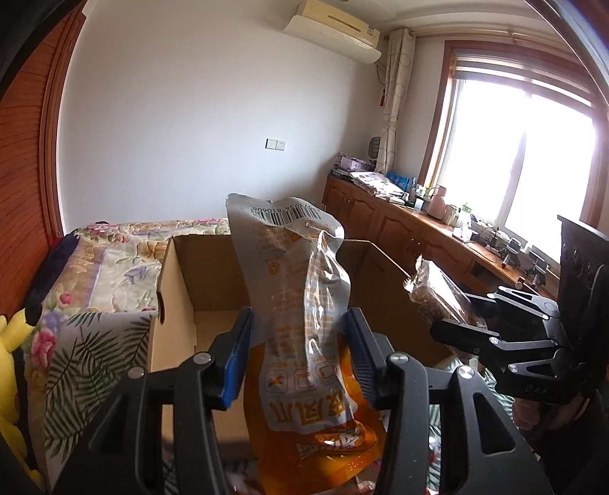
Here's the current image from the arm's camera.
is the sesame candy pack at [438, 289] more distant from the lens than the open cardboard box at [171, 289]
No.
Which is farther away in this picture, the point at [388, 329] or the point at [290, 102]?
point at [290, 102]
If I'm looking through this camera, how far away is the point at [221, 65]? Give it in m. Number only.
1.245
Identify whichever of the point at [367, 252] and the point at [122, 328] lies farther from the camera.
point at [367, 252]
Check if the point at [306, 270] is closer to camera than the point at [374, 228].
Yes.
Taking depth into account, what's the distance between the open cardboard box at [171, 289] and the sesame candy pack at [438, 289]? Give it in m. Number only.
0.243
